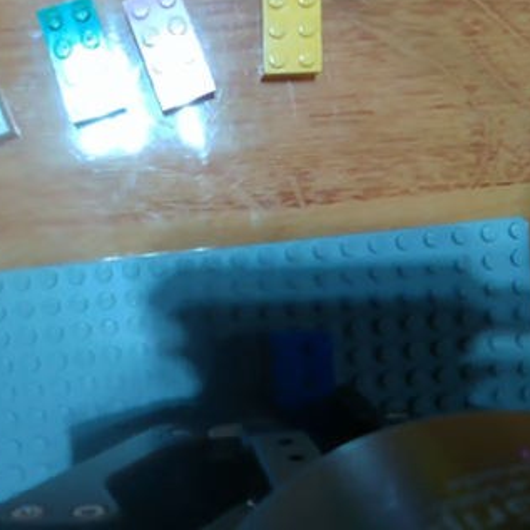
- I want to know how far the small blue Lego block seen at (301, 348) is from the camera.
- about 0.21m
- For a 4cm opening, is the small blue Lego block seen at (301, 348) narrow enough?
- yes
